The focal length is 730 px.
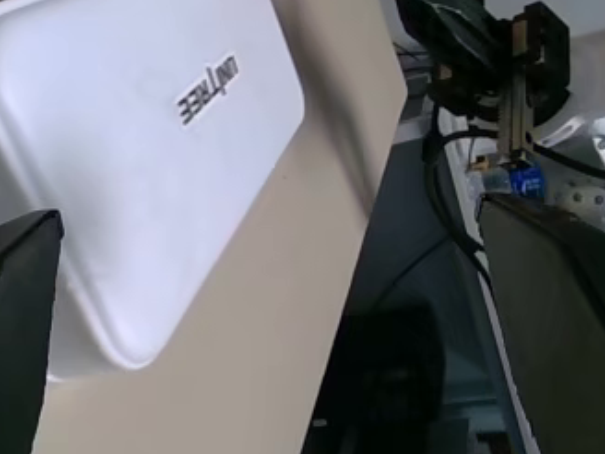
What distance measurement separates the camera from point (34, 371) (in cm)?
10.8

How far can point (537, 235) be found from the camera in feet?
0.35

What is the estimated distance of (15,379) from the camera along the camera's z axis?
10.0 centimetres

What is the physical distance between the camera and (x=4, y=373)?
0.10 metres

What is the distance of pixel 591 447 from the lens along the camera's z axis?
92 millimetres
